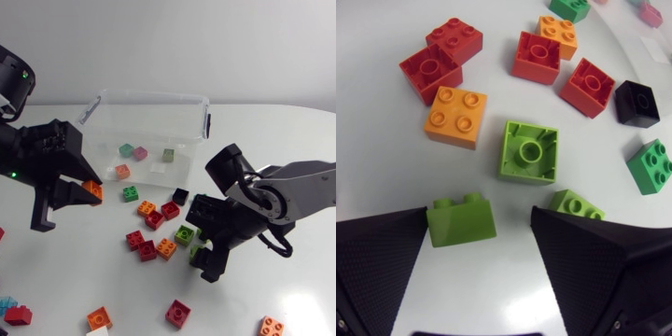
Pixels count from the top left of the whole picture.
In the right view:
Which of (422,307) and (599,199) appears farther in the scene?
(599,199)

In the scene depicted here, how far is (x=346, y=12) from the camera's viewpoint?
149 mm

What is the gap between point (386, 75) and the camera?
0.455ft

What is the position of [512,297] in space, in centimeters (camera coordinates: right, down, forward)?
(0.8, 8.5, 12.2)

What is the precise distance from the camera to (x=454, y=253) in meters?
0.12

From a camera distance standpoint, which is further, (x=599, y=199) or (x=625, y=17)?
(x=625, y=17)

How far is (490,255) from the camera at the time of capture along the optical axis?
0.411ft

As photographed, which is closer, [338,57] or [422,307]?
[422,307]

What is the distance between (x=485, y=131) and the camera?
0.14m

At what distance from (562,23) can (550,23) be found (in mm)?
11

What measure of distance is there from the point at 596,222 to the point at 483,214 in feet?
0.17

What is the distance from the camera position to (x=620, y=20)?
190 millimetres

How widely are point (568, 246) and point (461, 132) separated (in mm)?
81

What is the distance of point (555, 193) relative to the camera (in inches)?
5.32

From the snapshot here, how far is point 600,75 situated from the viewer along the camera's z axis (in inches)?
5.46

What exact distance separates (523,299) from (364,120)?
17.0 centimetres

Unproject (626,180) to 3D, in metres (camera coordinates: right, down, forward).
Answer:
(0.097, 0.011, 0.147)

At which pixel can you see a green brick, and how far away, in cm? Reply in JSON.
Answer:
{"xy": [461, 221], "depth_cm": 9.7}
